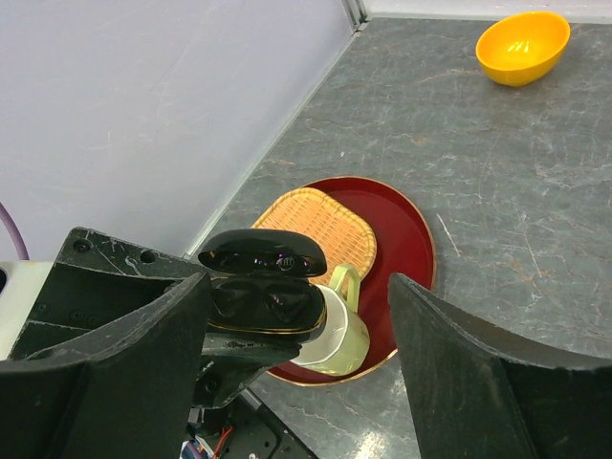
(1) Would the hand remain short of the red tray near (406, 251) following a 6 inches forward move along its axis?
Solution: yes
(2) Identify whether the red tray is left or right of the gripper in the image. Reply in plain English.
Solution: With the gripper as reference, the red tray sits to the right.
